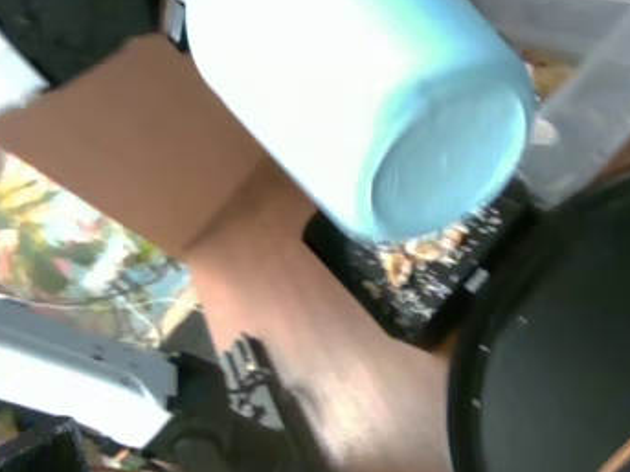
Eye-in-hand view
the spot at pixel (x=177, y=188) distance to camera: 1.009 m
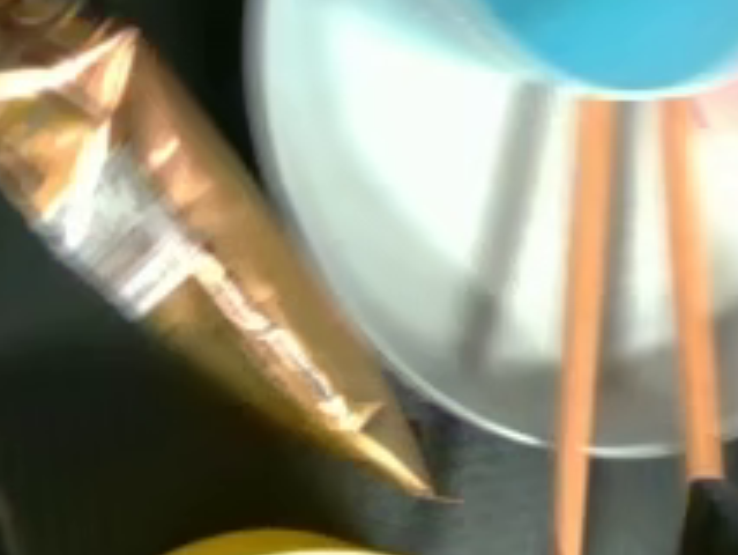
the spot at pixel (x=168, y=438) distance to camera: 0.256 m
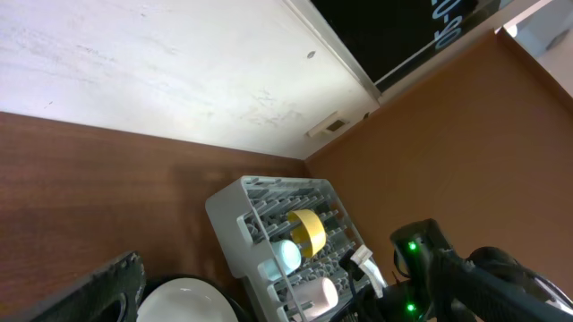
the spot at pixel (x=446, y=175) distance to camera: 0.931 m
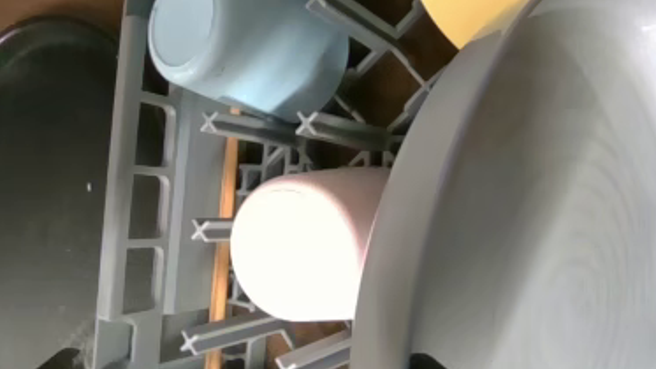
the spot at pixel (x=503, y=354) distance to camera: 0.150 m
